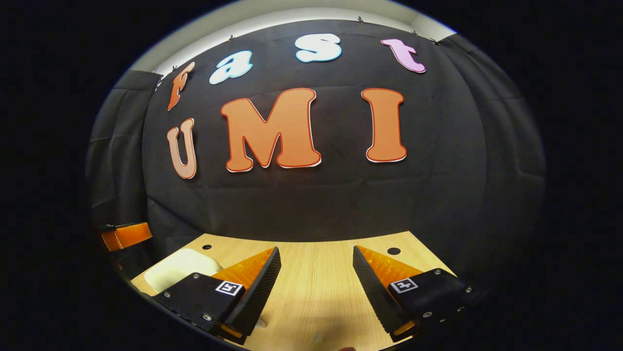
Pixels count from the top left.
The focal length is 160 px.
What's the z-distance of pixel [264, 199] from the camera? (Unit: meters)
About 0.59 m.
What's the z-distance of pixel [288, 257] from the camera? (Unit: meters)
About 0.55 m.
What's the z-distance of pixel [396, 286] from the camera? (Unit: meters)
About 0.06 m.
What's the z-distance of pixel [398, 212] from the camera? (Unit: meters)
About 0.57 m.
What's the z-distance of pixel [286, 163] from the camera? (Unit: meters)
About 0.53 m.
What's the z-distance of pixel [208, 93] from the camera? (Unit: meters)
About 0.46 m.
